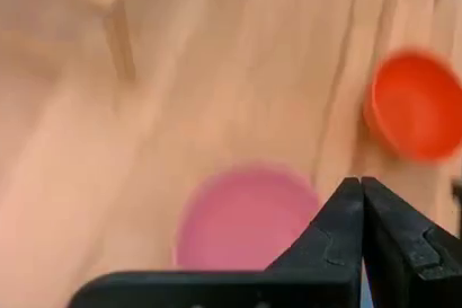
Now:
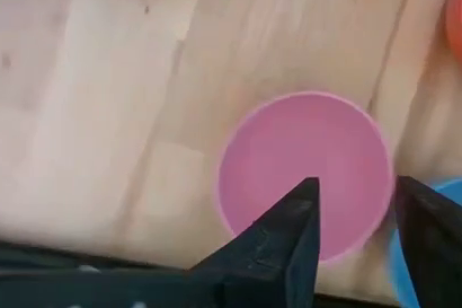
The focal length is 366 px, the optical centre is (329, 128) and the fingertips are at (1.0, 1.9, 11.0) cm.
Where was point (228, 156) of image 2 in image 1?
[187, 226]
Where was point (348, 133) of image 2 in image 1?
[295, 201]
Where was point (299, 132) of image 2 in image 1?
[251, 205]
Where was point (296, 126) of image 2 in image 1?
[249, 200]
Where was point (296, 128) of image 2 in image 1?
[249, 201]
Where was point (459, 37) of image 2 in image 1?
[376, 125]
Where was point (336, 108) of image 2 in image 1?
[283, 178]
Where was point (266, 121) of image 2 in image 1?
[222, 193]
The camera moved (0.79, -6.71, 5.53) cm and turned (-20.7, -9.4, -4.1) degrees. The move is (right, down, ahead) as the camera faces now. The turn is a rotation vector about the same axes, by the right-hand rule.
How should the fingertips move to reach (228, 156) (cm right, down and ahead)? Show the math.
Match in image 1: (187, 226)
Lens distortion: small
Corrected for the turn = (187, 226) rotated by (20.7, 9.4, 4.1) degrees = (254, 82)
Parallax in y = 82 - 156 = -74 px
Pixels from centre = 82 - 128 = -46 px
Depth = (focal length × move down - pixels from centre × move ahead) / parallax = (366 × (-6.71) - (-46) × 5.53) / (-74) = (-2455.86 - (-254.38)) / (-74) = -2201.48 / (-74) = 29.7 cm
Right of the camera = (x - centre x) × depth / focal length = (228 - 329) × 29.7 / 366 = -8.2 cm
Down from the camera = (y - centre y) × depth / focal length = (156 - 128) × 29.7 / 366 = 2.3 cm
Offset = (right, down, depth) - fingertips = (-8.2, 2.3, 29.7) - (1.0, 1.9, 11.0) = (-9.2, 0.4, 18.7) cm
Between the fingers? no
